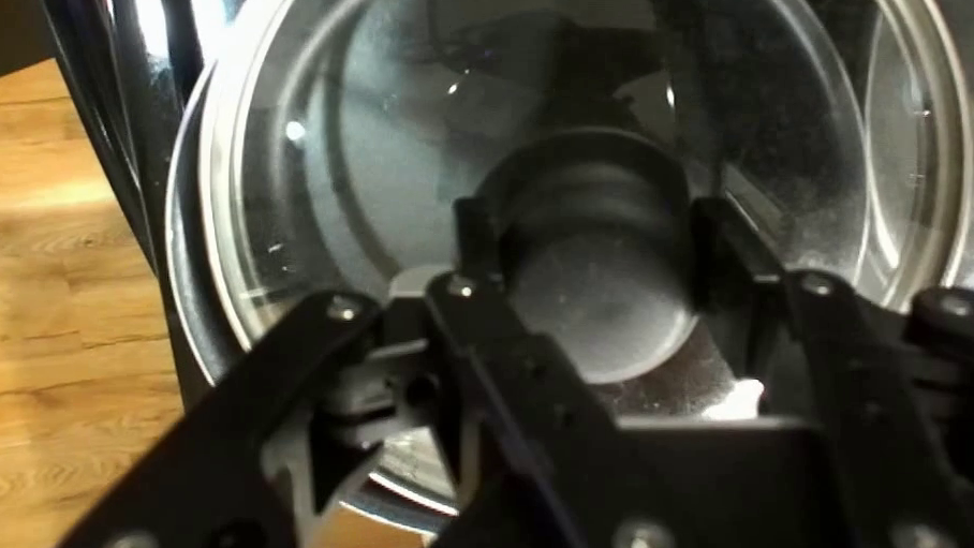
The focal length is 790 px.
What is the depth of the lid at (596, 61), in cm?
19.8
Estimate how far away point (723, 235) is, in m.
0.152
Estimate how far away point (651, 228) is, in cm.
15.6
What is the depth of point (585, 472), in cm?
7.8
